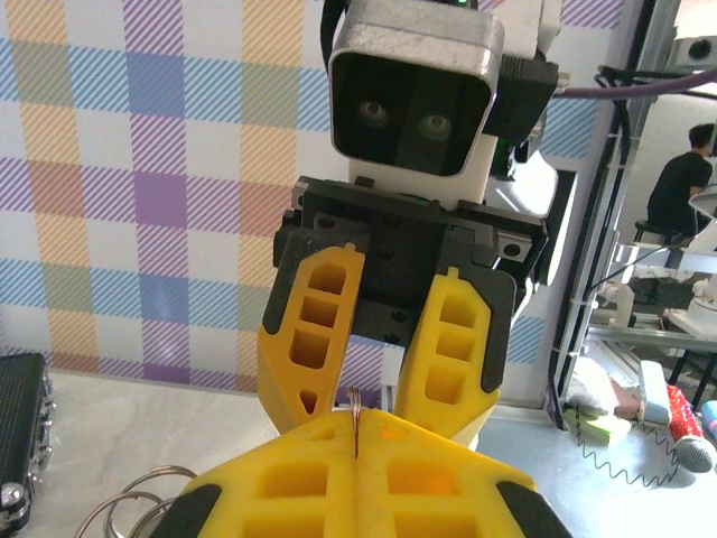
- the spot at pixel <598, 344> depth (from camera): 1050 mm.
- farther from lens, the spot at pixel <204, 85> or the spot at pixel <415, 226>: The spot at pixel <204, 85>.
- estimated depth of the spot at pixel <272, 210>: 714 mm.
